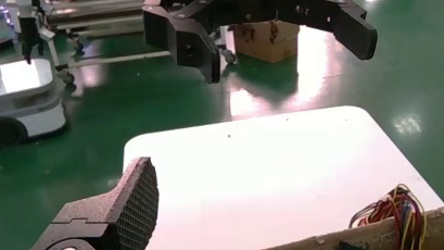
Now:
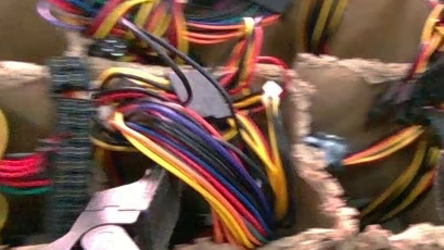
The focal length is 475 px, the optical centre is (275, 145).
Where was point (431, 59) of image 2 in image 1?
out of view
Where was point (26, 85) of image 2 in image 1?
out of view
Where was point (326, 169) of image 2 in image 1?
out of view
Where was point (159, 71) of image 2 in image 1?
out of view
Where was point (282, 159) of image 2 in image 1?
out of view
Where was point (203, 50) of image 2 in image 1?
out of view
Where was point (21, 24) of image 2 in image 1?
out of view
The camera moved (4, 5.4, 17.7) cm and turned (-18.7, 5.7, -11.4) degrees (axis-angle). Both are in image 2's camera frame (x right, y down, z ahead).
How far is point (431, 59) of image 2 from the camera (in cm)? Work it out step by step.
Same point in image 1: out of view, so can't triangulate
Depth by eye ≈ 21.7 cm
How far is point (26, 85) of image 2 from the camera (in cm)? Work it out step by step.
Same point in image 1: out of view, so can't triangulate
Depth by eye ≈ 18.5 cm
